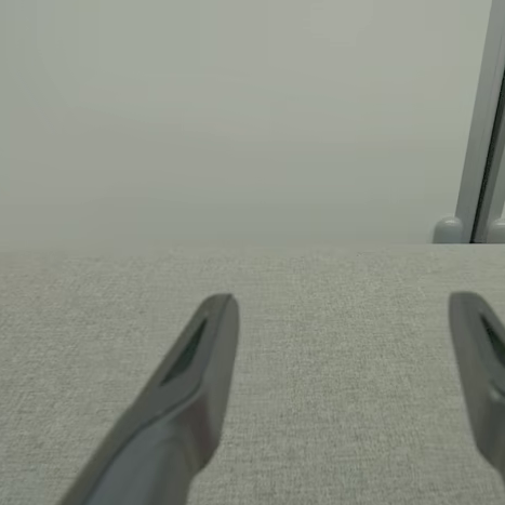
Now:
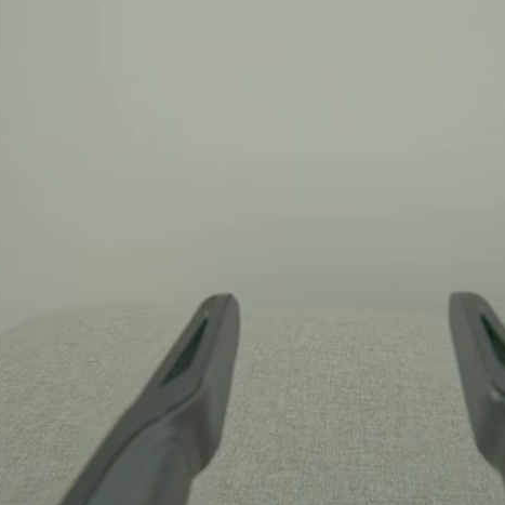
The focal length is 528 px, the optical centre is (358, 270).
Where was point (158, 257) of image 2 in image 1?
[19, 207]
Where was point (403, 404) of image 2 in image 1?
[256, 338]
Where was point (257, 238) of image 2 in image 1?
[131, 180]
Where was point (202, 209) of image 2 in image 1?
[64, 149]
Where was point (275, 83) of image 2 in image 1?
[132, 1]
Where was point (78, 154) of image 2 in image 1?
out of view
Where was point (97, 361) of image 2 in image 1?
out of view
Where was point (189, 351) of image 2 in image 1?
on the gripper
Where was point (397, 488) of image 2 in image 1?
[236, 426]
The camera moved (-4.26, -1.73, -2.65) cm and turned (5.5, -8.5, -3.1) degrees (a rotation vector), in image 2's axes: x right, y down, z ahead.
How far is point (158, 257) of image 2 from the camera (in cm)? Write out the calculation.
In image 1: (19, 207)
Lens distortion: too large to triangulate
Estimated depth ~ 77.1 cm
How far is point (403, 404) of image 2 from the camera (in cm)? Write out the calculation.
In image 1: (256, 338)
Lens distortion: small
With the camera's turn undone = (256, 338) rotated by (-5.5, 8.5, 3.1) degrees = (330, 385)
Shift in x = 330 - 403 = -73 px
Pixels from centre = 330 - 358 = -28 px
Depth = (focal length * move right - pixels from centre * move ahead) / shift = (528 * (-4.26) - (-28) * (-2.65)) / (-73) = (-2249.28 - 74.2) / (-73) = -2323.48 / (-73) = 31.8 cm
